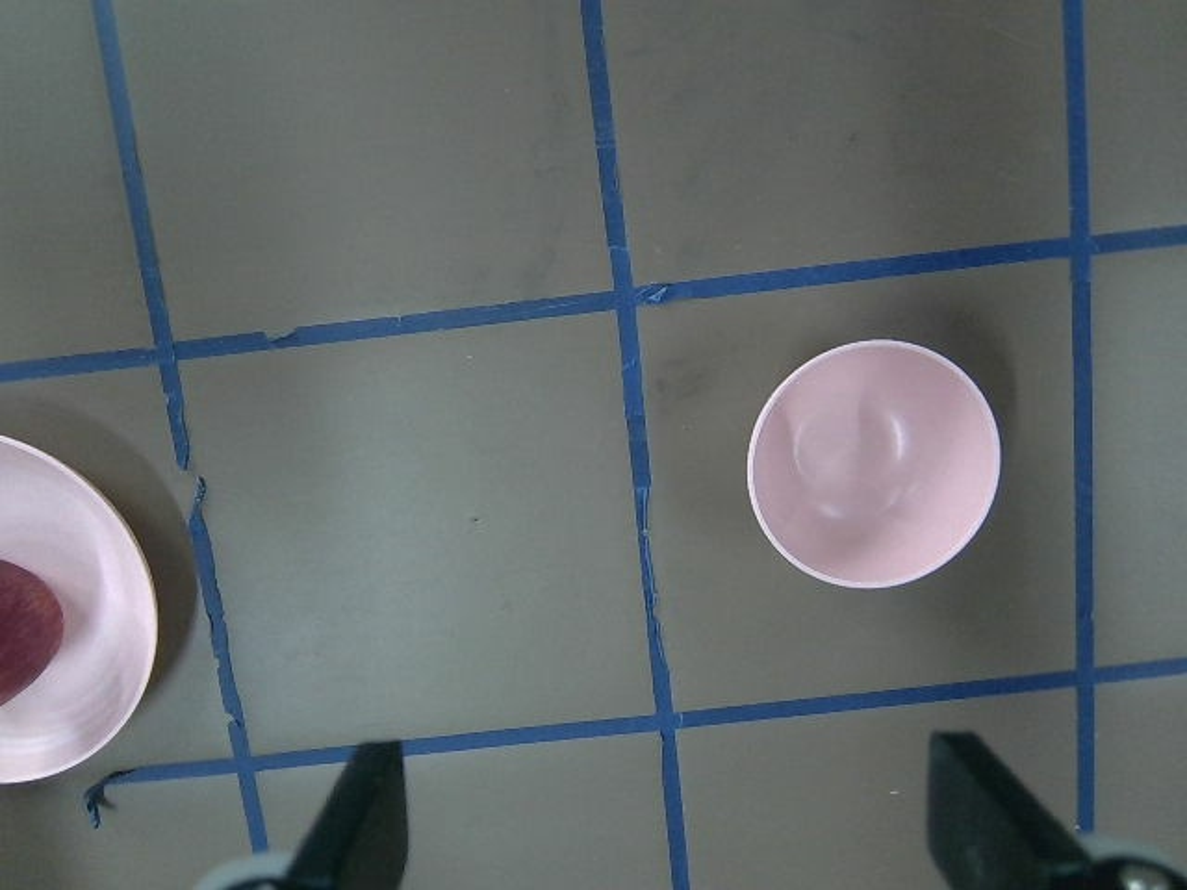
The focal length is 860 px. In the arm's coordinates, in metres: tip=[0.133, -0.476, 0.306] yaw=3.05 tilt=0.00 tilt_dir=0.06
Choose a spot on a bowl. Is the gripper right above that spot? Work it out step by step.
Bowl: at (876, 449)
Where the gripper would land: (625, 496)
Offset right in the image ≈ 0.131 m
Offset up in the image ≈ 0.023 m
Image right, in the arm's axes = (cos(yaw), sin(yaw)) = (cos(3.05), sin(3.05)) = (-0.996, 0.091)
Image up, in the arm's axes = (-sin(yaw), cos(yaw)) = (-0.091, -0.996)
Move = offset right × image right + offset up × image up = 0.131 × (-0.996, 0.091) + 0.023 × (-0.091, -0.996) = (-0.133, -0.011) m
New position = tip + move = (0.133, -0.476) + (-0.133, -0.011) = (0.000, -0.487) m
Distance to move = √((-0.133)² + (-0.011)²) = 0.133 m
Lined up (within 0.02 m)? 0.133 ≥ 0.02, so no
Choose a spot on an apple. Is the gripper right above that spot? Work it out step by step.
Apple: at (30, 612)
Where the gripper would land: (625, 496)
Offset right in the image ≈ -0.305 m
Offset up in the image ≈ -0.049 m
Image right, in the arm's axes = (cos(yaw), sin(yaw)) = (cos(3.05), sin(3.05)) = (-0.996, 0.091)
Image up, in the arm's axes = (-sin(yaw), cos(yaw)) = (-0.091, -0.996)
Move = offset right × image right + offset up × image up = -0.305 × (-0.996, 0.091) + (-0.049) × (-0.091, -0.996) = (0.308, 0.021) m
New position = tip + move = (0.133, -0.476) + (0.308, 0.021) = (0.441, -0.455) m
Distance to move = √(0.308² + 0.021²) = 0.309 m
Lined up (within 0.02 m)? 0.309 ≥ 0.02, so no
